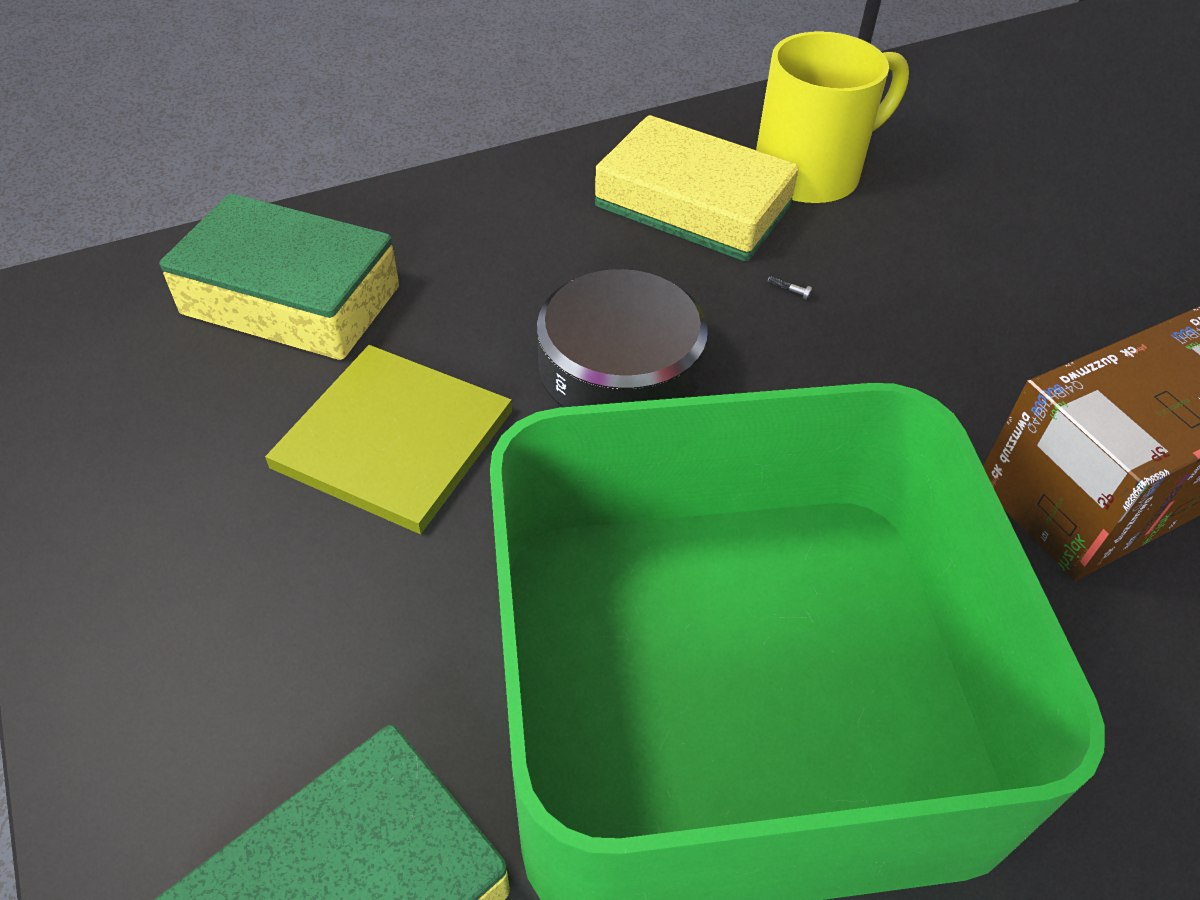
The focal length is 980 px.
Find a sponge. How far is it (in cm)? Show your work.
Pixel: (282, 275)
Opposite edges: (178, 243), (385, 302)
Apparent size = sqrt((385 - 178)^2 + (302 - 243)^2) = 215 px
Actual size ≈ 10.9 cm
Distance from the camera = focal length * actual size / apparent size = 980 * 10.9 / 215 = 49.7 cm
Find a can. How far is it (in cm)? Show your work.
Pixel: (620, 340)
Opposite edges: (538, 342), (707, 328)
Apparent size = sqrt((707 - 538)^2 + (342 - 328)^2) = 170 px
Actual size ≈ 8.4 cm
Distance from the camera = focal length * actual size / apparent size = 980 * 8.4 / 170 = 48.4 cm
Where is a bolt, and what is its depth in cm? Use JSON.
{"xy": [792, 287], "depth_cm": 55.0}
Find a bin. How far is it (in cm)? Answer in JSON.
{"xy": [773, 650], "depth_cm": 40.6}
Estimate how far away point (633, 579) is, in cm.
42.7
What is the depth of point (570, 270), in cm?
56.3
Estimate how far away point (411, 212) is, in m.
0.593
